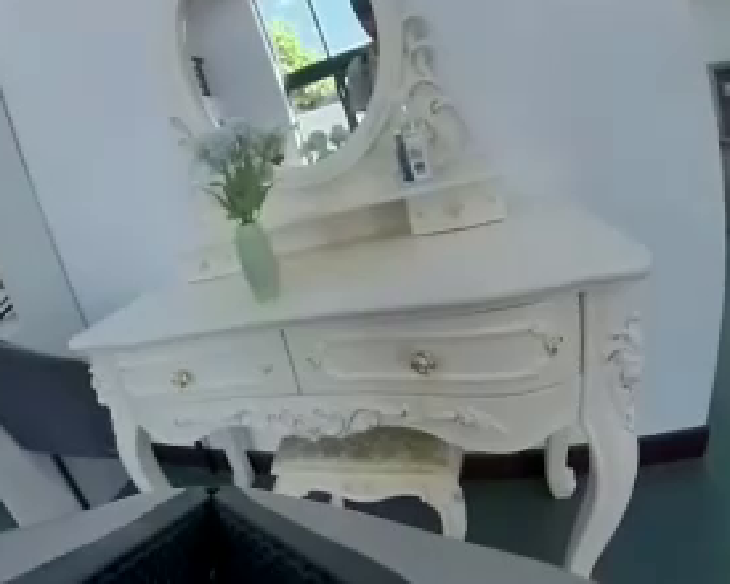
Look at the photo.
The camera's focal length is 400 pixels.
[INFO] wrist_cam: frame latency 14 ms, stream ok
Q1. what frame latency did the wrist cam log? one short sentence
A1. The wrist cam logged a frame latency of 14 ms.

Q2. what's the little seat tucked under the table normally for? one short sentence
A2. It's for sitting on while using the dressing table.

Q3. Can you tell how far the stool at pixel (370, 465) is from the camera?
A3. roughly 74.0 cm

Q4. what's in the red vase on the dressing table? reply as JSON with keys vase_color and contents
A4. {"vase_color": "pale green, not red", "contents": "pale flowers with green stems"}

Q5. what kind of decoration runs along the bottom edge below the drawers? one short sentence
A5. There's a carved, scrolling floral-style relief along it.

